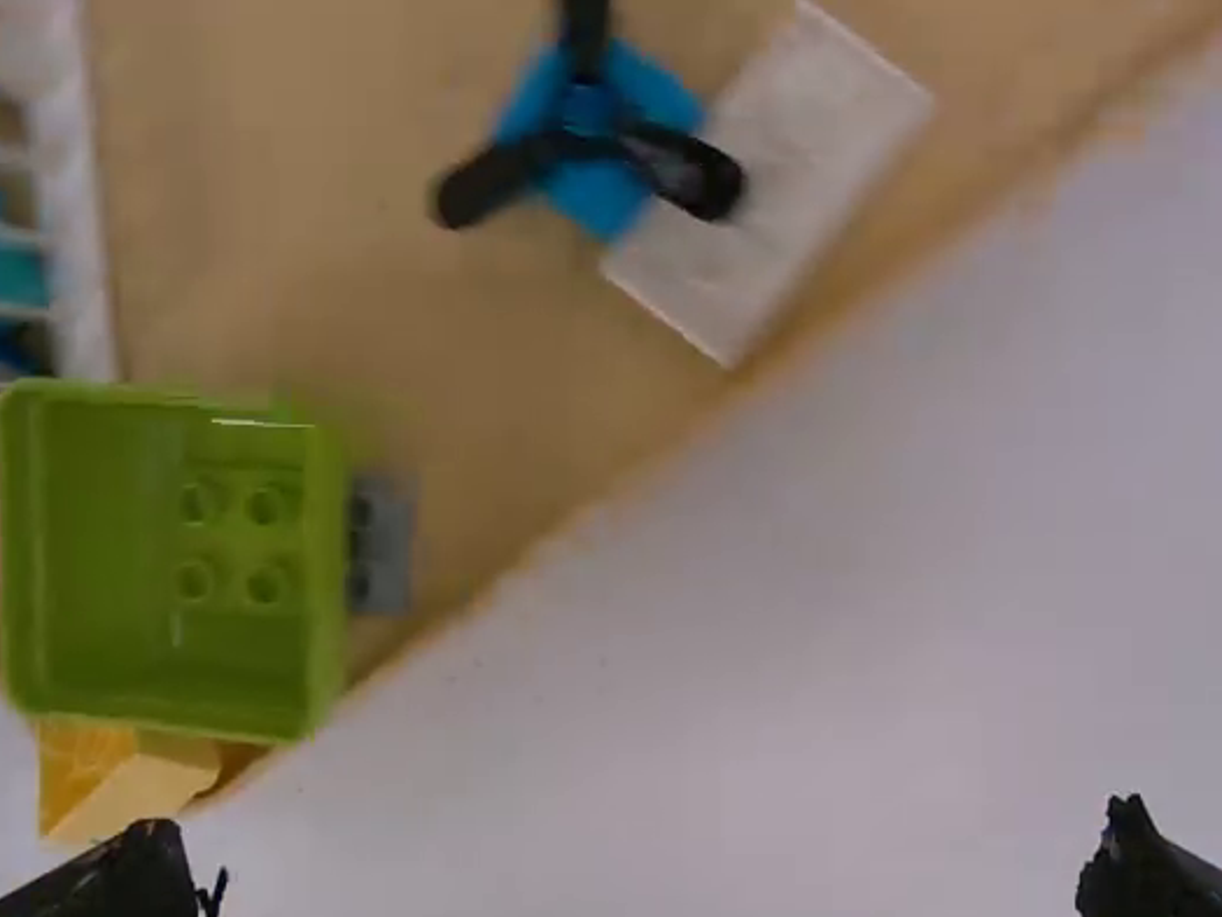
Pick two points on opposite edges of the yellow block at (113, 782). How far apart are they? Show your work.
Actual size ≈ 3.6 cm
Endpoints: (40, 782), (213, 782)
Size in the image = 213 - 40 = 173 px
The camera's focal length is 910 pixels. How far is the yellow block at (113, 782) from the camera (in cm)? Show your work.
Depth = focal length * actual size / size in the image = 910 * 3.6 / 173 = 18.9 cm
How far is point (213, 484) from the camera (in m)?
0.190
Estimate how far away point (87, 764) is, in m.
0.189
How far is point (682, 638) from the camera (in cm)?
20.6
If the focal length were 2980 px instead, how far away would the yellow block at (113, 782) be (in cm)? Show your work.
Depth = focal length * actual size / size in the image = 2980 * 3.6 / 173 = 62.0 cm
